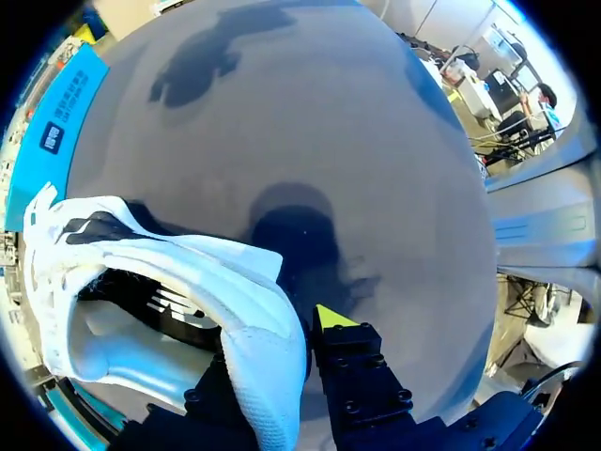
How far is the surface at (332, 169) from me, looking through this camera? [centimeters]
16.6cm.
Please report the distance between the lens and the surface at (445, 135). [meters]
0.177m.
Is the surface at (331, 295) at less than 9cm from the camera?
Nope.
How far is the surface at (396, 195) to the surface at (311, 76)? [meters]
0.162m.
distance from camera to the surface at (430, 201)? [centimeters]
16.8cm.
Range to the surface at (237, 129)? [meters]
0.166m.
